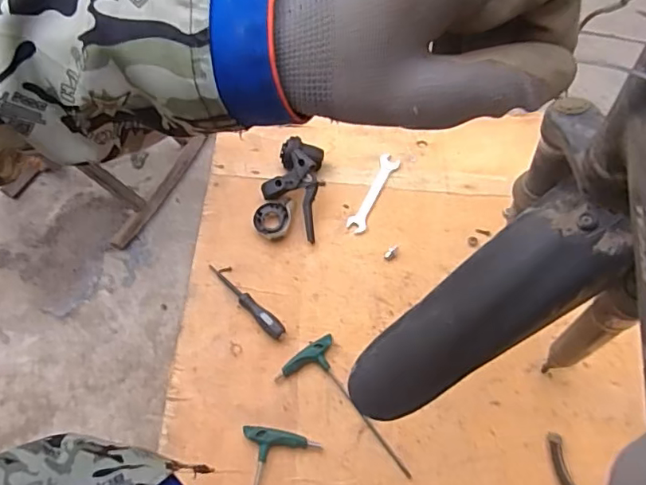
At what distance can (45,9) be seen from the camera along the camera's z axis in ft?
0.804

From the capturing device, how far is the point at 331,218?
0.810 m

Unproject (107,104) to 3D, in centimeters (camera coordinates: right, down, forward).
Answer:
(-10.3, -6.6, 24.9)

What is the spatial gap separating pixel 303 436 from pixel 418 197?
1.257 feet

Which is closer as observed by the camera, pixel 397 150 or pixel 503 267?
pixel 503 267

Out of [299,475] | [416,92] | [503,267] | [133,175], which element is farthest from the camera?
[133,175]

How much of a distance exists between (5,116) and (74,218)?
2.014 feet

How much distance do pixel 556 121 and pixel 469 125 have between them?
572mm

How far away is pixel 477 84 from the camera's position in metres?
0.203

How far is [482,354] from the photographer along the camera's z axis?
1.426 ft

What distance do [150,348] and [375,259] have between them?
33.4 centimetres

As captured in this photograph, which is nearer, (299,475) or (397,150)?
(299,475)

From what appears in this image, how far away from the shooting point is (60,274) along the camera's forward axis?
0.776 metres

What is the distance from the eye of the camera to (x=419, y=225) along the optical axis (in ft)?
2.653

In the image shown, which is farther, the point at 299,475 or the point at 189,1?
the point at 299,475

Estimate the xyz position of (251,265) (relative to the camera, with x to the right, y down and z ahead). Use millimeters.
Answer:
(-103, 31, 774)

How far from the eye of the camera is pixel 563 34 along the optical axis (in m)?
0.206

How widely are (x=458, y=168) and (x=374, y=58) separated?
27.21 inches

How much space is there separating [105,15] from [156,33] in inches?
0.99

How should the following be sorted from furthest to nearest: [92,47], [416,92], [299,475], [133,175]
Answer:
[133,175] → [299,475] → [92,47] → [416,92]

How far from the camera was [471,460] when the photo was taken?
2.161ft

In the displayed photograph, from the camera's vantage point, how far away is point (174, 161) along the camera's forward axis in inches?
33.99

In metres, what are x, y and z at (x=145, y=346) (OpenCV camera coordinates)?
(-0.243, 0.139, 0.742)
